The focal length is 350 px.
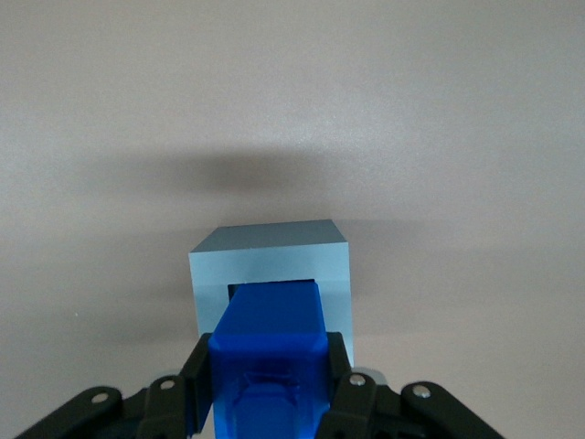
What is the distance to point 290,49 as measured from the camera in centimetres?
25.8

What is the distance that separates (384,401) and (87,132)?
27.2cm

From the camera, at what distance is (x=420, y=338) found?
29.1cm

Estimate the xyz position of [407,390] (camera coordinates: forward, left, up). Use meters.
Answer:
(0.100, -0.032, -0.049)

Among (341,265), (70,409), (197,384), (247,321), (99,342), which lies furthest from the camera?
(99,342)

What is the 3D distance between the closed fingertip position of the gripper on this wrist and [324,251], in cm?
6.0

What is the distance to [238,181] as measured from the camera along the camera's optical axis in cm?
27.1

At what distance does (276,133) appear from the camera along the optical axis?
26.6 cm

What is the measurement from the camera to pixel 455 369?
0.967 ft

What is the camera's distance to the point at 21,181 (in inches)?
10.54

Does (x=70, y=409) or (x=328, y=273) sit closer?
(x=70, y=409)

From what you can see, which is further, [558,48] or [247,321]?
[558,48]

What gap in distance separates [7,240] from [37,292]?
46mm

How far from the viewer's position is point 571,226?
11.01 inches

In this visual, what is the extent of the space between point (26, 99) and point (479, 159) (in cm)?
34.5

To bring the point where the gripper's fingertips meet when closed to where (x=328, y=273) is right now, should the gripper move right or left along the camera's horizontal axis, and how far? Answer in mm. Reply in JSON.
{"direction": "right", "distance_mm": 28}

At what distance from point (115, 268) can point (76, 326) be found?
0.06 metres

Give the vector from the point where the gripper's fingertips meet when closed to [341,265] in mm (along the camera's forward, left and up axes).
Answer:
(42, -35, 28)

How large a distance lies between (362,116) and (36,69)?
0.24 meters

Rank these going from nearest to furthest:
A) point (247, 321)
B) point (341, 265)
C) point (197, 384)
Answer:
point (197, 384)
point (247, 321)
point (341, 265)

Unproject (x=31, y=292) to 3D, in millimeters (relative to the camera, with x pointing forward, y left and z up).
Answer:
(280, 213, -58)

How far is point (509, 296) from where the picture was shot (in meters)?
0.29

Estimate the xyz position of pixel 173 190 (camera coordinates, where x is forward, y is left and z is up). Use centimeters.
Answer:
(27.1, 9.5, 2.3)

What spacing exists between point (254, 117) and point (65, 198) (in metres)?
0.16

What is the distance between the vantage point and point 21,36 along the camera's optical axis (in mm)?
253

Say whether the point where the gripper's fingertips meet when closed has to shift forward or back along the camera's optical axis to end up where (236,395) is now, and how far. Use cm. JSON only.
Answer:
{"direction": "back", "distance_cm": 2.7}

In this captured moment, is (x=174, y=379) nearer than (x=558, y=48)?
Yes
